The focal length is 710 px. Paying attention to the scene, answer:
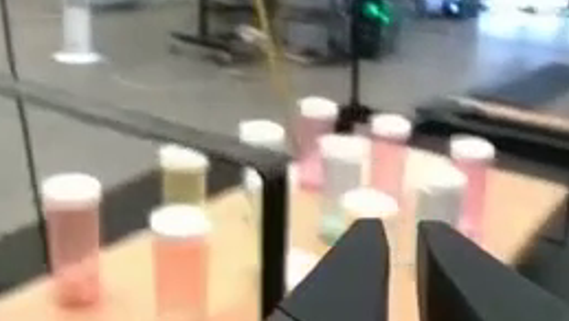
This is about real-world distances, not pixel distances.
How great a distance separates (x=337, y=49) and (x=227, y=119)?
1.664 metres

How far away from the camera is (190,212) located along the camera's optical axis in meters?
0.332

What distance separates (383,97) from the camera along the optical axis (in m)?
4.000

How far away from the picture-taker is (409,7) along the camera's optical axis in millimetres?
5047

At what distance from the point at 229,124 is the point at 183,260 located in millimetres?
3182

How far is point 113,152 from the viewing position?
3072mm

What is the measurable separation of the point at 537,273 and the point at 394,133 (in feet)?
0.497

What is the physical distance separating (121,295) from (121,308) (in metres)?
0.012

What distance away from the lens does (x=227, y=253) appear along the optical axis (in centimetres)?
39.9

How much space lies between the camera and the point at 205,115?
362.5cm

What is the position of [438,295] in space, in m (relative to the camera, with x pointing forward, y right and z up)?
(0.088, 0.019, -0.017)

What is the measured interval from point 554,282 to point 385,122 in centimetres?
16.5

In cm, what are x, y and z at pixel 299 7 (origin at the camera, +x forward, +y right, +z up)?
(499.3, 11.4, 107.6)

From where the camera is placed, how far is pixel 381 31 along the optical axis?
4962 mm

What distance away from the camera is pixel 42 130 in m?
3.306

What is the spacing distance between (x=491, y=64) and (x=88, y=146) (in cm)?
289.6

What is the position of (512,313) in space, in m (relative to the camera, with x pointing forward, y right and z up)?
(0.073, 0.024, -0.016)

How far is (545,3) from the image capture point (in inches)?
189.22
